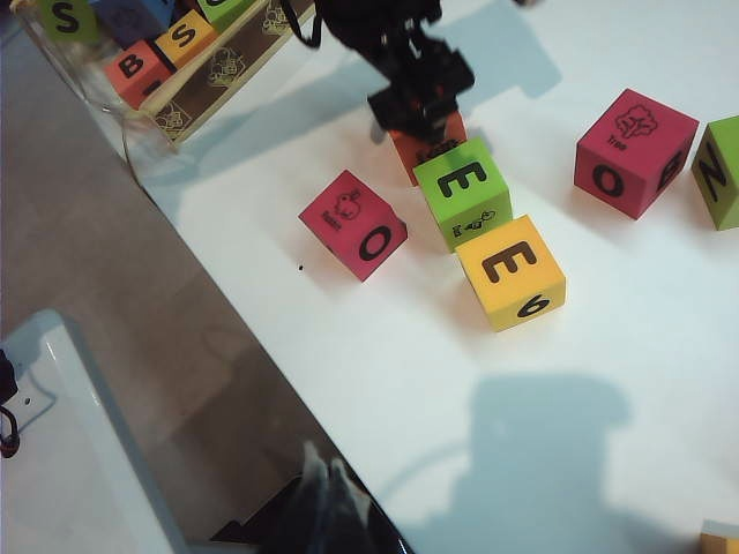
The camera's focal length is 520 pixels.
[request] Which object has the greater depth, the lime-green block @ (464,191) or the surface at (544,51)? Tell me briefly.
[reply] The surface at (544,51) is farther.
